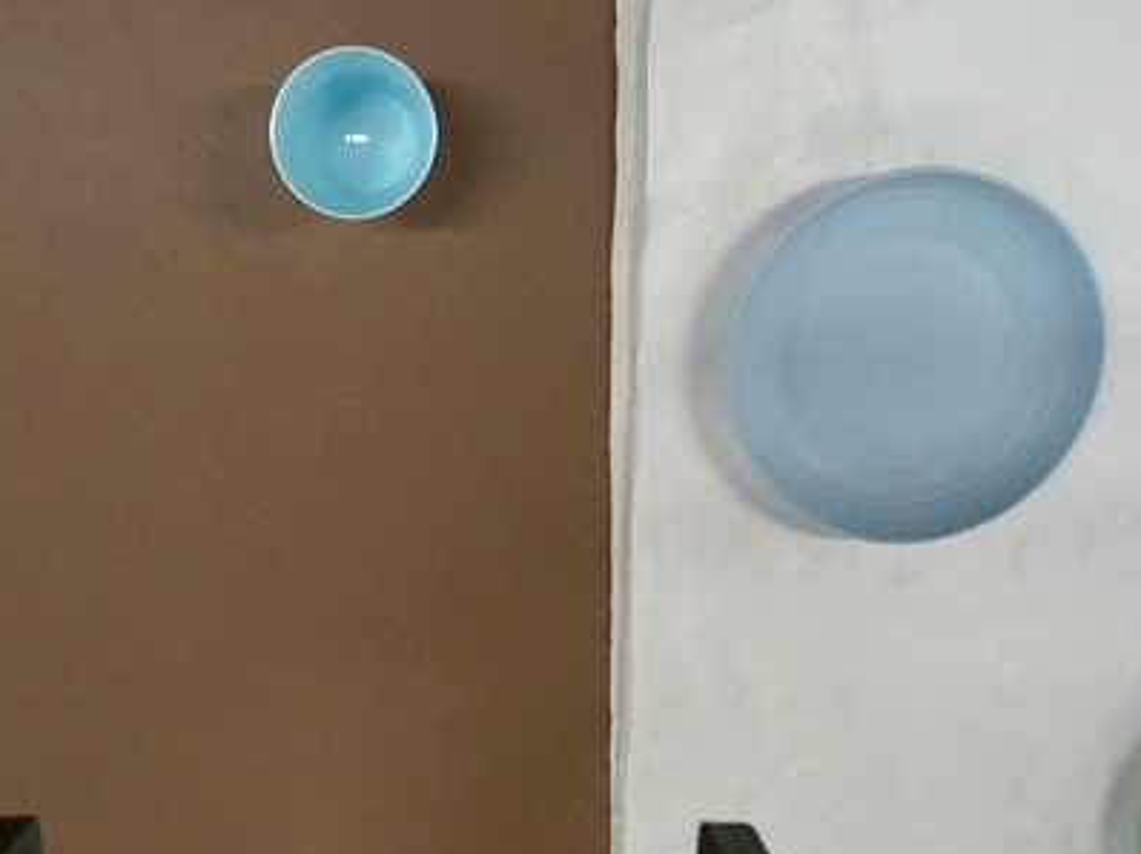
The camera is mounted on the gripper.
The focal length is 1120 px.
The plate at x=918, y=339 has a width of 19.4 cm.
